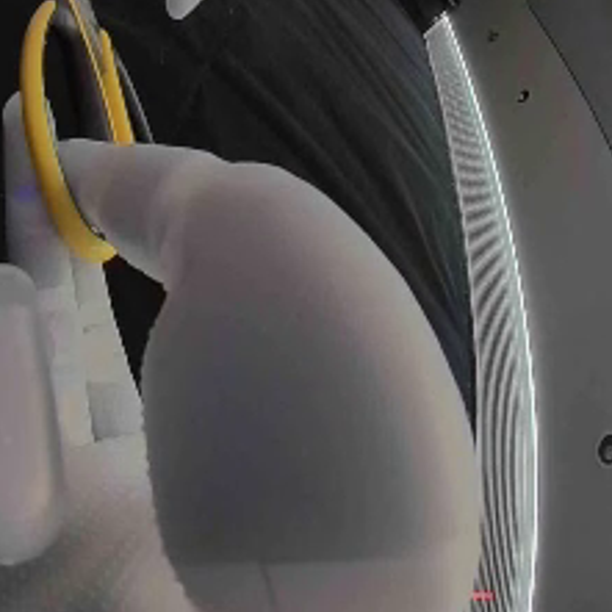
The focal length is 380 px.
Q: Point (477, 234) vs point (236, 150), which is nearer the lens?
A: point (236, 150)
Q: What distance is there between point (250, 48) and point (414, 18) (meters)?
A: 2.21 m
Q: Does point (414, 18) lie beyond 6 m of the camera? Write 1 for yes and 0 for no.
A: 0
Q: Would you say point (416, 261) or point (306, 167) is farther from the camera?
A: point (416, 261)
